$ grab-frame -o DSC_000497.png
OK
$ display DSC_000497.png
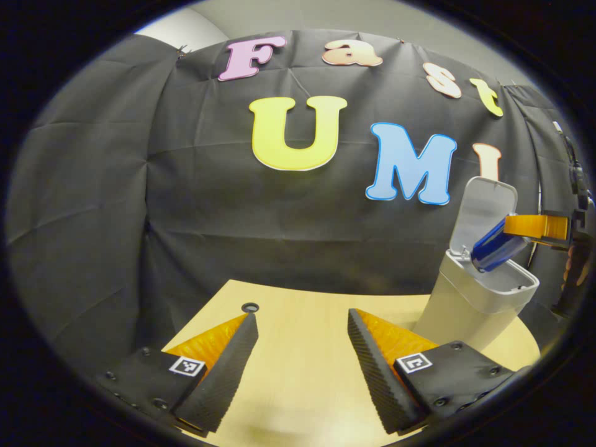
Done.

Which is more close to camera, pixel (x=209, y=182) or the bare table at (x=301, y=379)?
The bare table at (x=301, y=379) sits closer.
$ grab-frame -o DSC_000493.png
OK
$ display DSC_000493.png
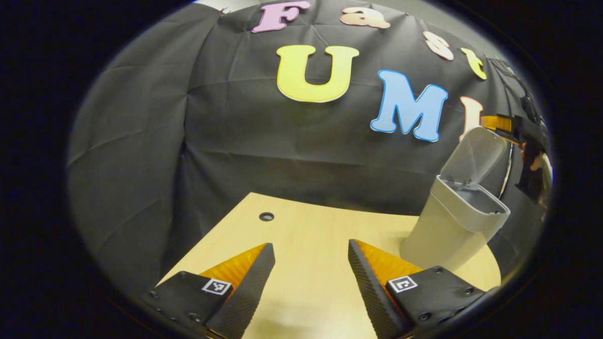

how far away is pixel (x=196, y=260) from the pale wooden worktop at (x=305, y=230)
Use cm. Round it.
Best guess: 37 cm.
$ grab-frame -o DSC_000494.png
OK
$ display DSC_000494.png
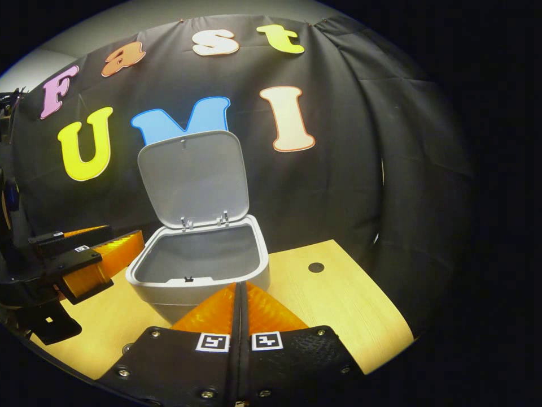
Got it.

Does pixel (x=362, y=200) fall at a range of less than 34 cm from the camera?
No
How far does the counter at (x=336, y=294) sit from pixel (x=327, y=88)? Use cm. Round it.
Looks like 87 cm.
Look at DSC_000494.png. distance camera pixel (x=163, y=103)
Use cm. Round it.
47 cm or so.
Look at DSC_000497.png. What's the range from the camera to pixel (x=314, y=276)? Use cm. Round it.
Roughly 75 cm.
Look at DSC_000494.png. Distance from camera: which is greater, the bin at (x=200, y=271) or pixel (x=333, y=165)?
Looks like pixel (x=333, y=165).
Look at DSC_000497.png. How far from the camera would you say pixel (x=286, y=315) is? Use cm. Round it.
54 cm, roughly.
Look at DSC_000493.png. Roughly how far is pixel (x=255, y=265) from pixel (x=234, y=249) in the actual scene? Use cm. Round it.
Just about 39 cm.
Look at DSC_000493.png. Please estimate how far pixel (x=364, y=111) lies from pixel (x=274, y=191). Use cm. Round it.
I get 59 cm.
